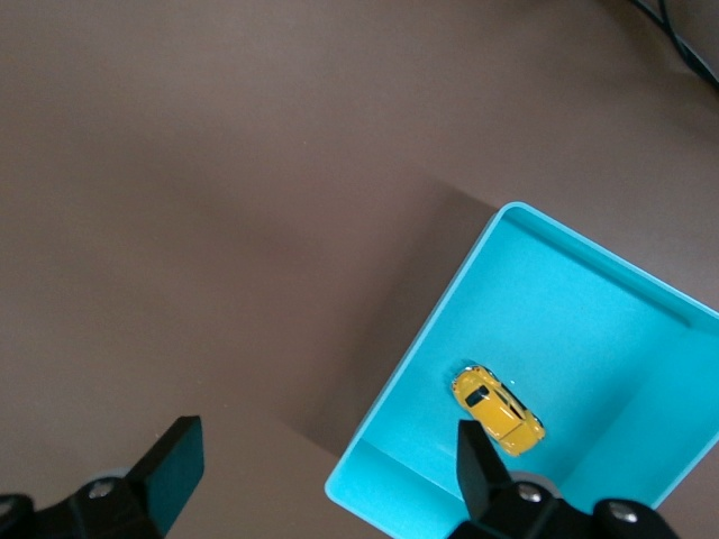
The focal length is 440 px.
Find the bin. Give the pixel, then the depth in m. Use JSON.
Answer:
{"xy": [583, 292], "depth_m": 0.431}

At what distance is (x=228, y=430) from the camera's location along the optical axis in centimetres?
53.4

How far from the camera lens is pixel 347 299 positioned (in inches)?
18.78

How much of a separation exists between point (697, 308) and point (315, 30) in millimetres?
420

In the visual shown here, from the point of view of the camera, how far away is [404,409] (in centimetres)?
48.7

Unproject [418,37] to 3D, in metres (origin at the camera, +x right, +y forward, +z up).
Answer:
(0.054, 0.418, 0.226)

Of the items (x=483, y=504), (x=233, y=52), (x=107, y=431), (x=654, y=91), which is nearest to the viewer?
(x=483, y=504)

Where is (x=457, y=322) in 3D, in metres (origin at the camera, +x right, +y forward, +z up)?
(0.101, 0.459, -0.054)

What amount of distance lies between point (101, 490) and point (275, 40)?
444 mm

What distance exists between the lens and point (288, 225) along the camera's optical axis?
1.554 ft

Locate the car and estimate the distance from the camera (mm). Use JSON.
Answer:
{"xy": [497, 408], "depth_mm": 431}

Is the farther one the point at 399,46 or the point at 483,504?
the point at 399,46

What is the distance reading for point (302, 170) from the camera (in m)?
0.460

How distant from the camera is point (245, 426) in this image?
0.529 metres

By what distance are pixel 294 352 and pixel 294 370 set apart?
0.022m

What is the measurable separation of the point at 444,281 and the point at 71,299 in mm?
459

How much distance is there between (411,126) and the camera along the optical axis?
0.433 metres

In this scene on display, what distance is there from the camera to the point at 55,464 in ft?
1.945

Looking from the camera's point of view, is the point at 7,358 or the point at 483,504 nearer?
the point at 483,504
